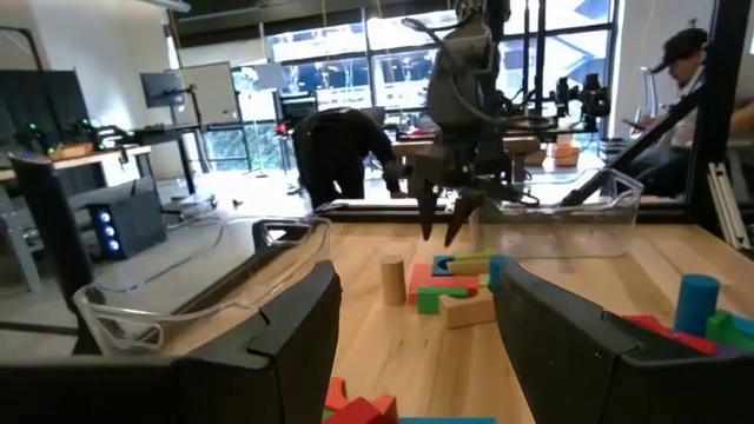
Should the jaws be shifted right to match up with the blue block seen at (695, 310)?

yep

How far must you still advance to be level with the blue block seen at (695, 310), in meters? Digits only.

0.221

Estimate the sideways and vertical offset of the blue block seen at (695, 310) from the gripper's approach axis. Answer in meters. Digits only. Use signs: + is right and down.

0.298, 0.158

